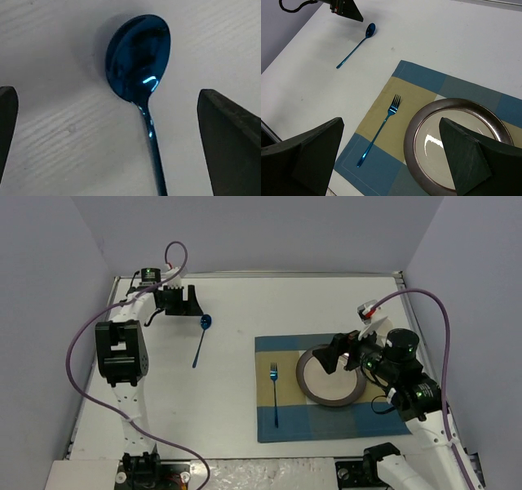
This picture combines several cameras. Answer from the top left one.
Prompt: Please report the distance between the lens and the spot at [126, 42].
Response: Roughly 174 mm.

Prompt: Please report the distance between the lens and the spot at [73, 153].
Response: Roughly 200 mm.

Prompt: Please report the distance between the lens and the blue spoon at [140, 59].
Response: Roughly 181 mm.

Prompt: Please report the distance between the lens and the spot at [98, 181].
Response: Roughly 211 mm.

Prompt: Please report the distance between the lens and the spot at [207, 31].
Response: Roughly 220 mm.

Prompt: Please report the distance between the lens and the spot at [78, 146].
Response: Roughly 200 mm.

